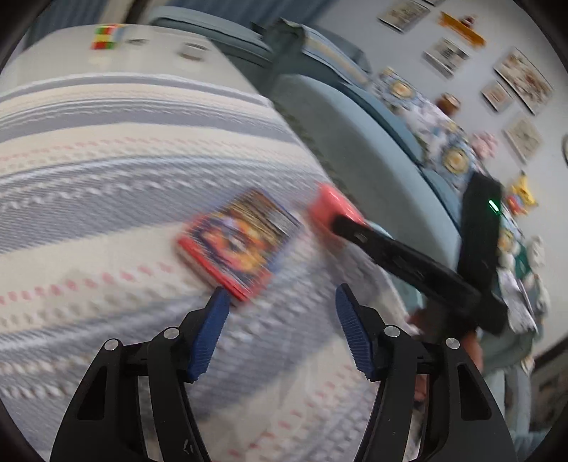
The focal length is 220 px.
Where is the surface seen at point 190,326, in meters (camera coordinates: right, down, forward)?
(-0.038, 0.037, 0.078)

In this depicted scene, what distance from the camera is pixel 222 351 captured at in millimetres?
112

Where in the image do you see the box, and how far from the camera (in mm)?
[241, 238], 143 mm

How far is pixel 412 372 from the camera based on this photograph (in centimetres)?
4.9

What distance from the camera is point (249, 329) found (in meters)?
0.130

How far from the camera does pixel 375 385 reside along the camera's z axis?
0.156 meters

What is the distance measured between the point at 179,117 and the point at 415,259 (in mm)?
268

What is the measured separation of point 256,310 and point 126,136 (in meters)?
0.191

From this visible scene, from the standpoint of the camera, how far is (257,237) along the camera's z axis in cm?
15.2

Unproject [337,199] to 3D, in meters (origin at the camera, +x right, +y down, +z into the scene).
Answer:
(0.050, -0.034, 0.203)

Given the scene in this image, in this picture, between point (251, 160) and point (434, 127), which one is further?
point (434, 127)

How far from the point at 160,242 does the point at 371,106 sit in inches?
49.12

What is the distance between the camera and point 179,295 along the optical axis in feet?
0.381

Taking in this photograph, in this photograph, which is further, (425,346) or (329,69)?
(329,69)

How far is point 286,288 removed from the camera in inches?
6.50

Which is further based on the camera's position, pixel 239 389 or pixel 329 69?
pixel 329 69

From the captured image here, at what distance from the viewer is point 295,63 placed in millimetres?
853

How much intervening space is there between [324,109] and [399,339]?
0.945m
